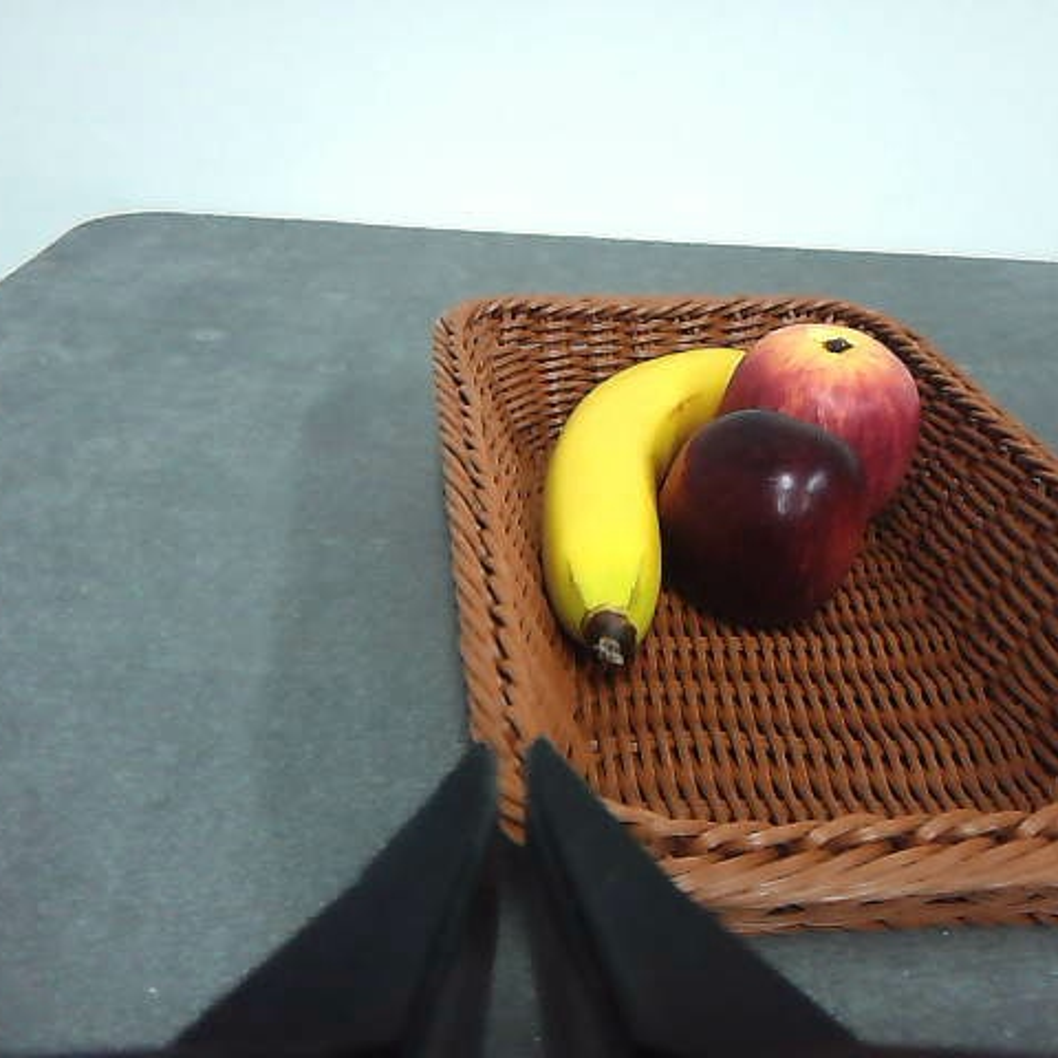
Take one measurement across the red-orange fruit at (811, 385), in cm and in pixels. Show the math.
Real size ≈ 6.4 cm
Edge pixels: (757, 345), (911, 460)
Size in the image = √((911 − 757)² + (460 − 345)²) = 192 px
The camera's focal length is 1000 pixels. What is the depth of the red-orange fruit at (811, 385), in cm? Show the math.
Depth = focal length × real size ÷ size in the image = 1000 × 6.4 ÷ 192 = 33.3 cm
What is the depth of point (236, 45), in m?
0.62
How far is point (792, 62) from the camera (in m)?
0.63
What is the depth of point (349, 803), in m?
0.26
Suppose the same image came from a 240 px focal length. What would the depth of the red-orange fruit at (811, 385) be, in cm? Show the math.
Depth = focal length × real size ÷ size in the image = 240 × 6.4 ÷ 192 = 8.0 cm
